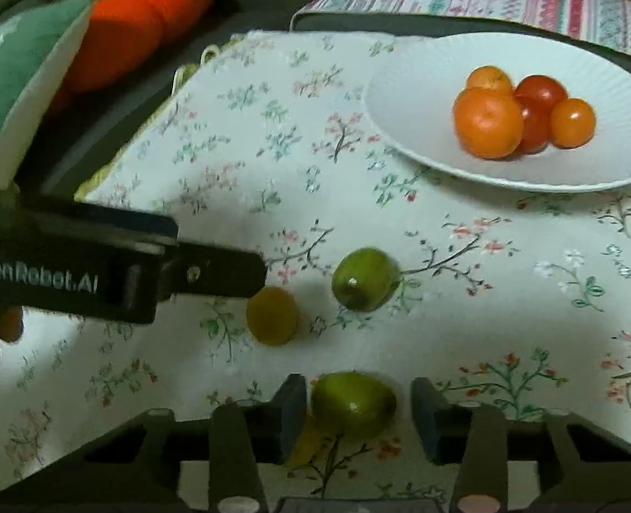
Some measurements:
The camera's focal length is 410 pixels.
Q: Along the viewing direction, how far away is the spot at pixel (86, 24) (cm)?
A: 32.9
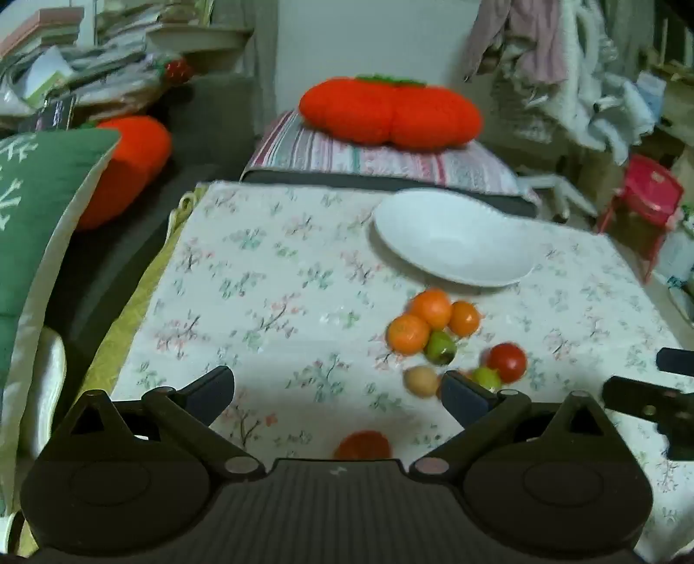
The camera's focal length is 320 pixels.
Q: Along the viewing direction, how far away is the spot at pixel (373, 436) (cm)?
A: 18.3
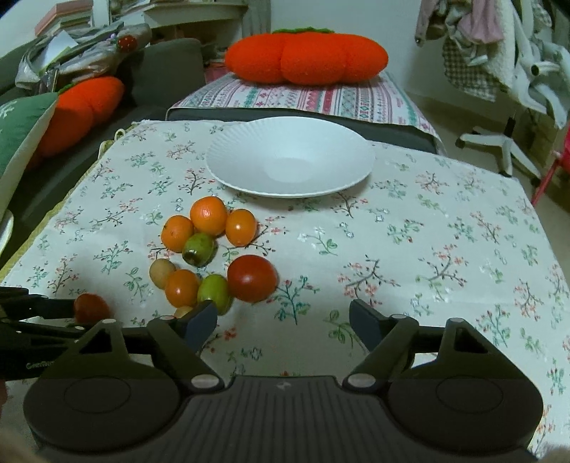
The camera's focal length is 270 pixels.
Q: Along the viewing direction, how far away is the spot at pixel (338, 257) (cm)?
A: 24.9
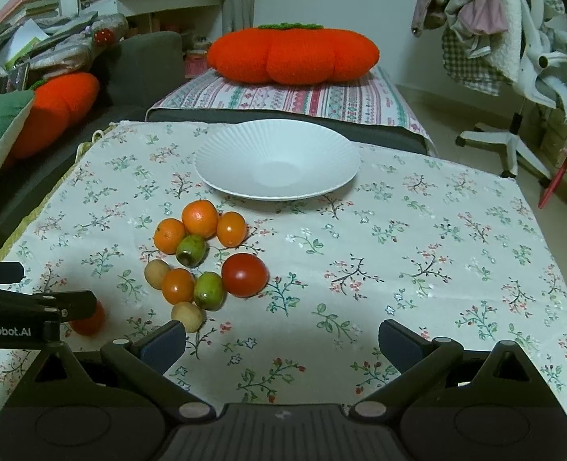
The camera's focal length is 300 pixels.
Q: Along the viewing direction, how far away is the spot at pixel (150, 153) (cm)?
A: 45.7
